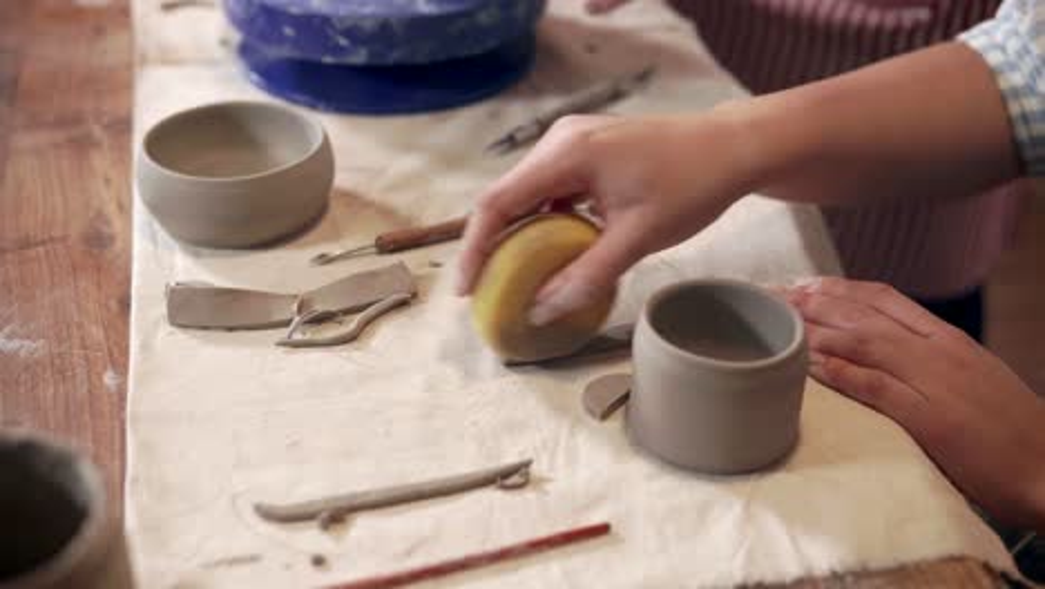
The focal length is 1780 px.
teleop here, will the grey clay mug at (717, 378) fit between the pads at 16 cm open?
Yes.
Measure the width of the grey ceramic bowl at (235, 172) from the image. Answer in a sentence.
My estimate is 10.8 cm.
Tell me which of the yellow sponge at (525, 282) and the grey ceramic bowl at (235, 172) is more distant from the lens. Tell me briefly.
Farther: the grey ceramic bowl
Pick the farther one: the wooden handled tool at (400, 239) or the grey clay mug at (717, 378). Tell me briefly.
The wooden handled tool, by depth.
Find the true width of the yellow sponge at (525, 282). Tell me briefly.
Close to 7.5 cm.
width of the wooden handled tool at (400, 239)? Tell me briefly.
About 1.1 cm, judging by the image.
